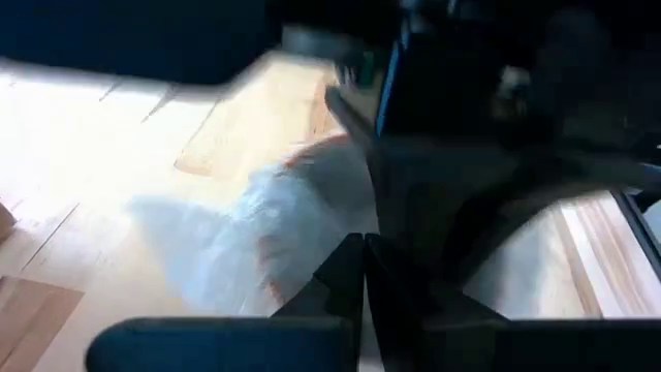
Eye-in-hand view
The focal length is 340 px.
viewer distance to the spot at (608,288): 24.5 cm
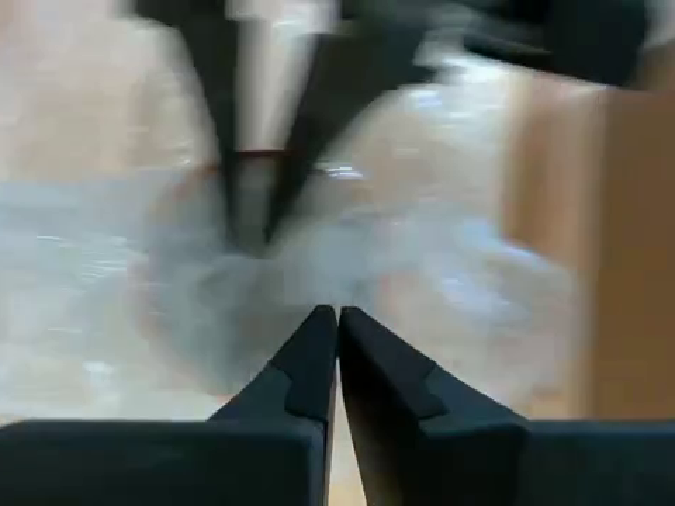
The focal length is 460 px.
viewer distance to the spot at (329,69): 11.9 cm
